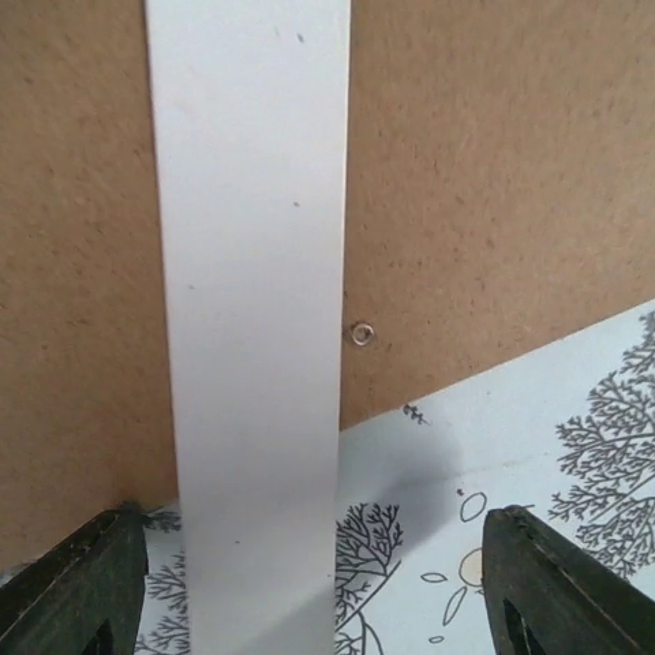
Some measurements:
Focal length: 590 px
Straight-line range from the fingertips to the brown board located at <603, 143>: three inches.
